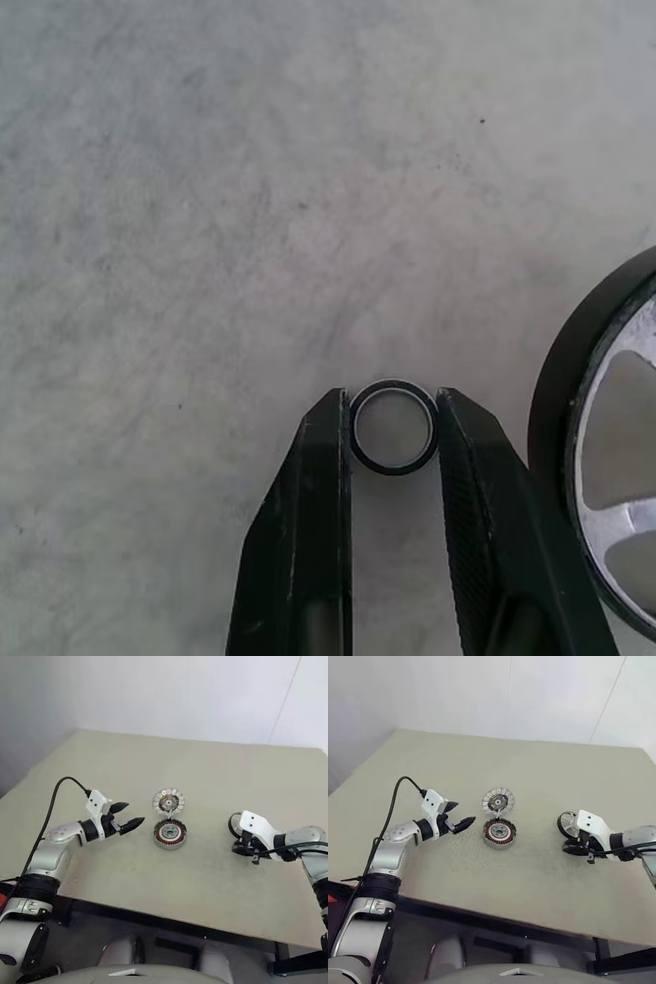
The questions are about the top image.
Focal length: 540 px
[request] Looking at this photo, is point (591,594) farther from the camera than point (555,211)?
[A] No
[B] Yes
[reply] [A] No
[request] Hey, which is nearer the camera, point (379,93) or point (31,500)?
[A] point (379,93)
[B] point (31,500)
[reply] [B] point (31,500)
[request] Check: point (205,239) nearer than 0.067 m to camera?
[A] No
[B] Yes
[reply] [A] No
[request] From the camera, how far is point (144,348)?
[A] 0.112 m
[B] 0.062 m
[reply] [A] 0.112 m
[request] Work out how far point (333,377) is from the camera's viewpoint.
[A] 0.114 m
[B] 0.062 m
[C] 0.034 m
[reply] [A] 0.114 m
